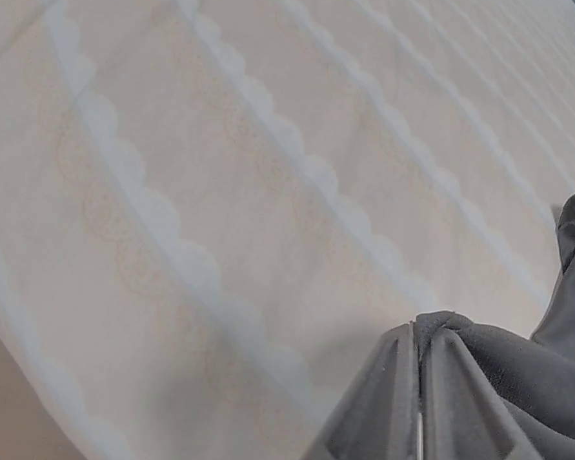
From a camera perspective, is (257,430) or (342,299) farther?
(342,299)

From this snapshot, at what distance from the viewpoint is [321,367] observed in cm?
15.4

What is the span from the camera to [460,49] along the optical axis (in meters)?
0.271

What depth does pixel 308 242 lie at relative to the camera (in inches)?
6.69

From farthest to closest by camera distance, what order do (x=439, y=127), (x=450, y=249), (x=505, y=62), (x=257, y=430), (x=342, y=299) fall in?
(x=505, y=62) > (x=439, y=127) > (x=450, y=249) > (x=342, y=299) > (x=257, y=430)

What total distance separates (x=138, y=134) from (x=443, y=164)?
0.614 feet

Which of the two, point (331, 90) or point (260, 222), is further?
point (331, 90)

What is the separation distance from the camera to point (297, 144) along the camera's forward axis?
185 millimetres

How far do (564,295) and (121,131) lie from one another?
12.00 inches

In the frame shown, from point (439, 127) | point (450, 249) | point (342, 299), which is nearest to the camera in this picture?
point (342, 299)

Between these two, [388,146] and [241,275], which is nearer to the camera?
[241,275]

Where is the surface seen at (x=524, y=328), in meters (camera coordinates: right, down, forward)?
(0.150, 0.074, 0.185)

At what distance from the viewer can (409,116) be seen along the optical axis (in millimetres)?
216

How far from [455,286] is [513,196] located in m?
0.105

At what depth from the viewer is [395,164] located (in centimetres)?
20.0

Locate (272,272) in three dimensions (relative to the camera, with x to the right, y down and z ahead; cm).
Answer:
(-0.7, 1.9, 16.1)

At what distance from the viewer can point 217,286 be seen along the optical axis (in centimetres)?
15.4

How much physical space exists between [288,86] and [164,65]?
0.072 meters

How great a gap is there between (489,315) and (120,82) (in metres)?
0.248

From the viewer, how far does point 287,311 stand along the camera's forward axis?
0.158 meters

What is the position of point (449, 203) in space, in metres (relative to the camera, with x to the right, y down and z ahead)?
(0.105, -0.015, 0.202)

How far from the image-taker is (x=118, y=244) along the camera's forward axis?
14.8 cm

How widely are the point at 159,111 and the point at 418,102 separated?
0.573 feet
